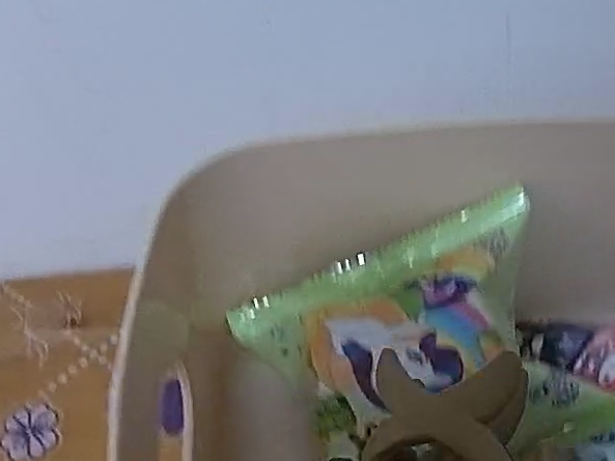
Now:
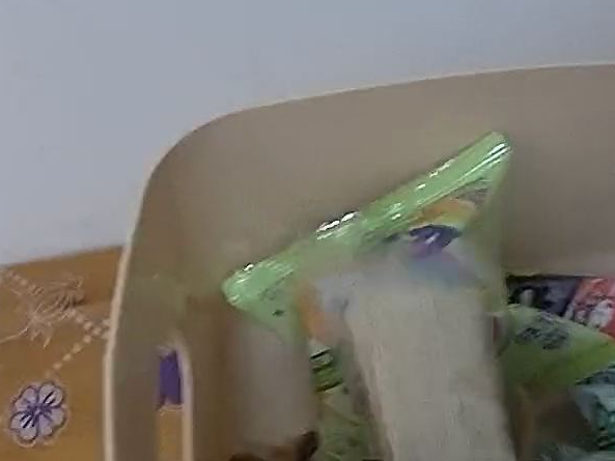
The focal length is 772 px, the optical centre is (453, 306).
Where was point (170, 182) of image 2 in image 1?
[184, 210]
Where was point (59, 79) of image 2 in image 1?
[73, 96]
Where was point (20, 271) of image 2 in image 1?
[17, 288]
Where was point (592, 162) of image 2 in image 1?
[607, 216]
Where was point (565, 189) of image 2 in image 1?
[578, 241]
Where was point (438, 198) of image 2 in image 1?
[455, 246]
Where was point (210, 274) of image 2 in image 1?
[216, 305]
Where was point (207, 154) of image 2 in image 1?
[221, 186]
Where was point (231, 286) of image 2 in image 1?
[238, 320]
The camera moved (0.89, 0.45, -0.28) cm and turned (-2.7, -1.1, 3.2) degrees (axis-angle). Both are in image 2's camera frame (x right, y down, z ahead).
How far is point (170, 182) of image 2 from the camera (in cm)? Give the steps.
Match in image 1: (184, 210)
Lens distortion: too large to triangulate
Depth by eye ≈ 25.8 cm
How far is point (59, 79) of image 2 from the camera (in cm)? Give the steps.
Match in image 1: (73, 96)
Lens distortion: too large to triangulate
Depth by eye ≈ 28.1 cm
